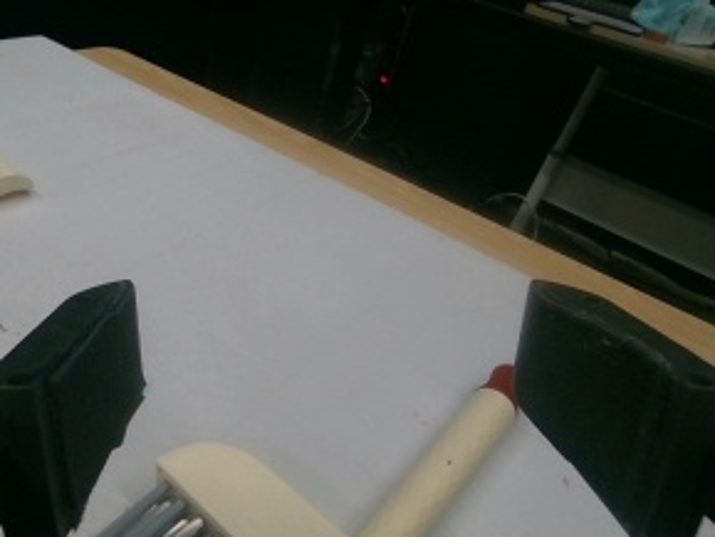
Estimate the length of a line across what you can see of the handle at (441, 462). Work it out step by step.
Physical size ≈ 2.0 cm
Edges: (428, 451), (466, 482)
Size in the image = √((466 − 428)² + (482 − 451)²) = 49 px
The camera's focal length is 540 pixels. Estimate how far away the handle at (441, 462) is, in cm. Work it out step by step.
Distance from the camera = focal length × physical size ÷ size in the image = 540 × 2.0 ÷ 49 = 22.0 cm
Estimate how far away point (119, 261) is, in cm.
32.3
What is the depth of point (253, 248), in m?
0.36
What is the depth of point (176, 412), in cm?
24.7
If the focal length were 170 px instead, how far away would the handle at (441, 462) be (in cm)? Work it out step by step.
Distance from the camera = focal length × physical size ÷ size in the image = 170 × 2.0 ÷ 49 = 6.9 cm
